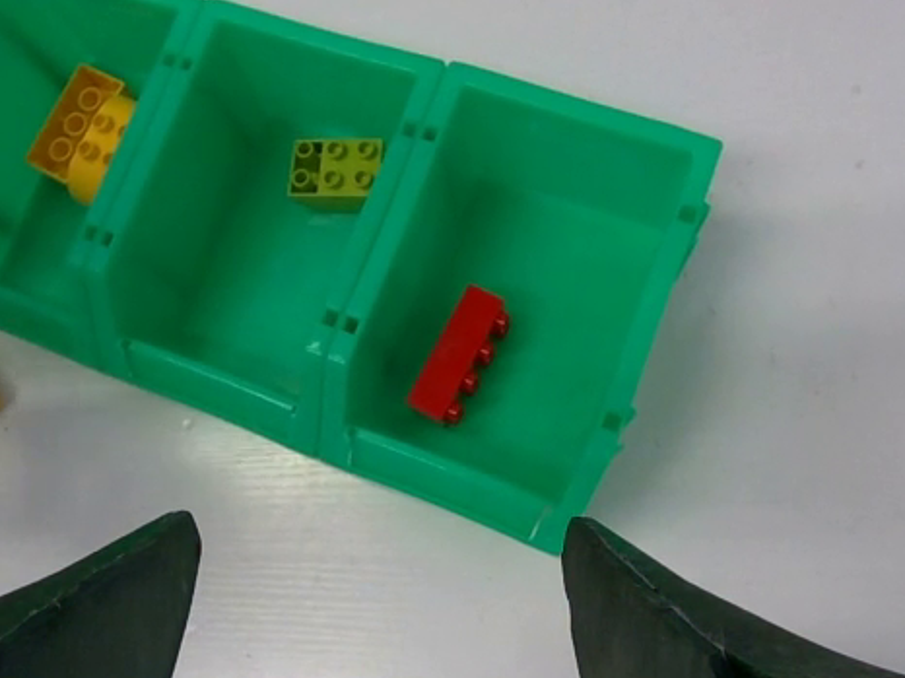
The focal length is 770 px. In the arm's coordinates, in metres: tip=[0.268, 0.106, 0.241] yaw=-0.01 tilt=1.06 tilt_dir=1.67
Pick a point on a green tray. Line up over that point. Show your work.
Green tray: at (286, 317)
Where the gripper would land: (488, 557)
Offset right in the image ≈ -0.102 m
Offset up in the image ≈ 0.123 m
Image right, in the arm's axes = (cos(yaw), sin(yaw)) = (cos(-0.01), sin(-0.01)) = (1.000, -0.010)
Image up, in the arm's axes = (-sin(yaw), cos(yaw)) = (0.010, 1.000)
Move = offset right × image right + offset up × image up = -0.102 × (1.000, -0.010) + 0.123 × (0.010, 1.000) = (-0.101, 0.124) m
Goal = tip + move = (0.268, 0.106) + (-0.101, 0.124) = (0.167, 0.230) m
Length of the move = √((-0.101)² + 0.124²) = 0.160 m
Lined up already (within 0.02 m)? 0.160 ≥ 0.02, so no
